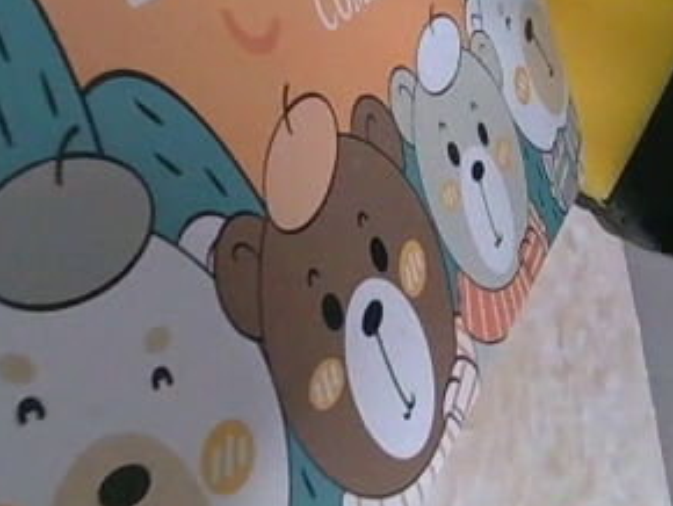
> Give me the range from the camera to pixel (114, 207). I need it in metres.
0.085
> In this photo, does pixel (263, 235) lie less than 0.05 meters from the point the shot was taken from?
Nope.
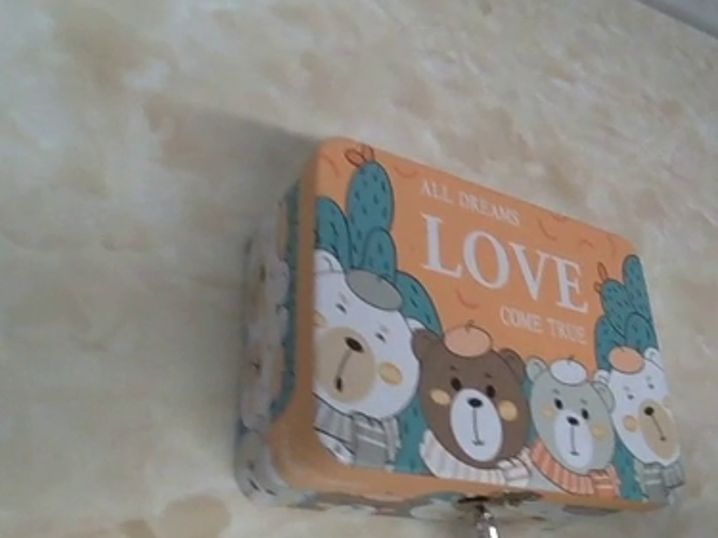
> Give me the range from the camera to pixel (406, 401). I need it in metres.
0.253
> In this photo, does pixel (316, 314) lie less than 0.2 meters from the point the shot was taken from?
Nope.
